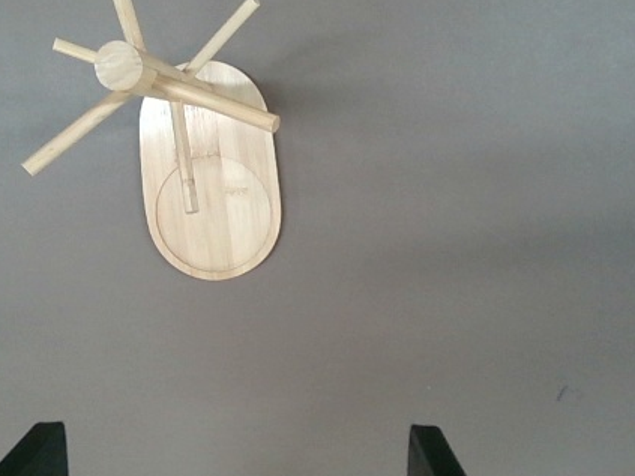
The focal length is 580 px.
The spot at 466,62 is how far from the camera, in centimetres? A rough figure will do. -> 58 cm
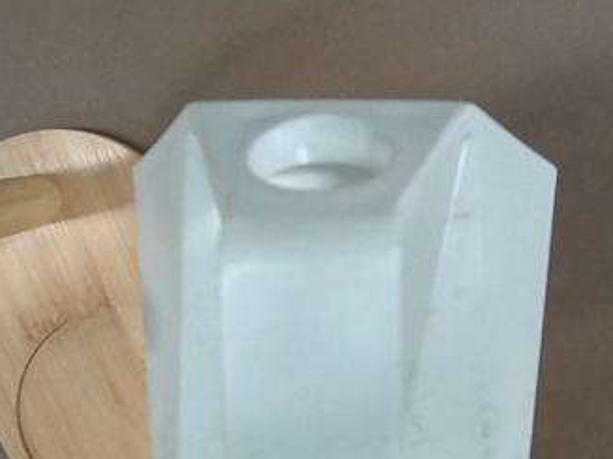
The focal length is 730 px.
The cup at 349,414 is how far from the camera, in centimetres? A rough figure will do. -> 9 cm
